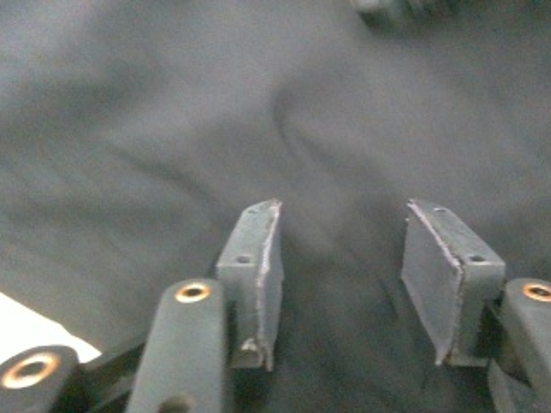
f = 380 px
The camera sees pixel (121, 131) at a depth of 5.2 inches.
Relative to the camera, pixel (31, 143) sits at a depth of 4.8 inches.
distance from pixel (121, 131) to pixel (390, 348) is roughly 4.4 inches
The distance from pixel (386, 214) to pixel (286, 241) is 1.4 inches.
